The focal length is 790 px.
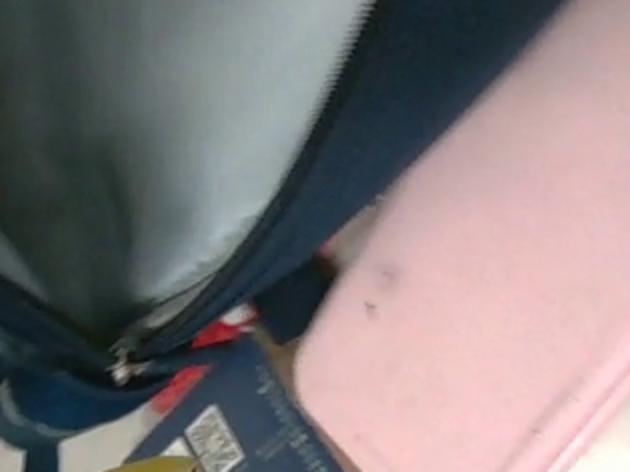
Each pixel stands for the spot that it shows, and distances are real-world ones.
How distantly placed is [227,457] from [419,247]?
144mm

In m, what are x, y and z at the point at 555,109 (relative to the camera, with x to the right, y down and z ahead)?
(0.062, -0.033, 0.197)

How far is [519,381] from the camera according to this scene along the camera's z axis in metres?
0.214

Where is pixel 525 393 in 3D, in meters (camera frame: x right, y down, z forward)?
(0.058, 0.044, 0.213)

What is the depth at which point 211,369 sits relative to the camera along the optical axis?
12.78 inches

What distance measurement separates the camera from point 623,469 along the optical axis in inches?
8.85

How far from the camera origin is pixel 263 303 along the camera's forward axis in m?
0.289

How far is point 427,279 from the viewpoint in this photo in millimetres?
228

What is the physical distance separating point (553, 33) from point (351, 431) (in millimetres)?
141

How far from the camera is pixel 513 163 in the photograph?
0.676 feet

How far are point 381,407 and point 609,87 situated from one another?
121mm

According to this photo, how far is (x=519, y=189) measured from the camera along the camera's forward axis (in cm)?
20.6

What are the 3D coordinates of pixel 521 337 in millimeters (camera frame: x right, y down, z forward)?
(57, 28, 211)

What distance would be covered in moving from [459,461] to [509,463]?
0.017m

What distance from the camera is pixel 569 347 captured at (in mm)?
205

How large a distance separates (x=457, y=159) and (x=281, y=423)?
13.3 centimetres

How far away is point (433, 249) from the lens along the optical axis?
226mm
